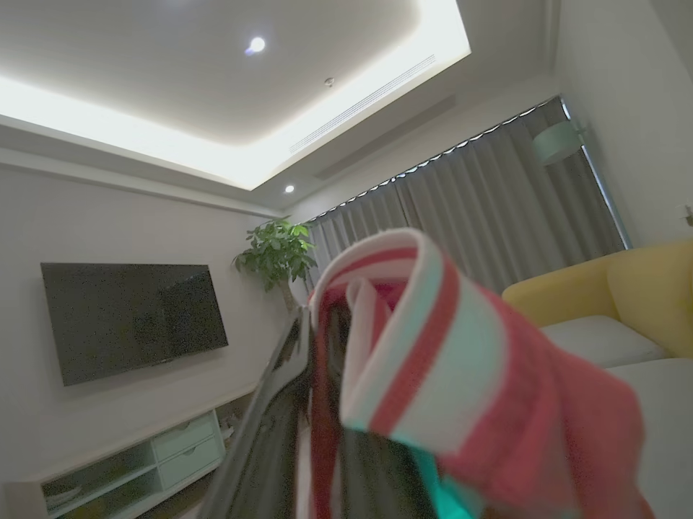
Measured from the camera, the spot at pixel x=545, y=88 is 3.21 m away.
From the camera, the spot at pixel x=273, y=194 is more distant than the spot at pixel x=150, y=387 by 1.78 m.
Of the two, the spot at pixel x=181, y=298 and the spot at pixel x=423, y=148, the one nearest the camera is the spot at pixel x=181, y=298.
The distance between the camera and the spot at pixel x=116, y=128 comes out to 2.44 m.
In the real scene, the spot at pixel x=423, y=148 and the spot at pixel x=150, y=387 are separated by 3.17 m, point to point.
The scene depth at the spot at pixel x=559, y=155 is 2.76 m.
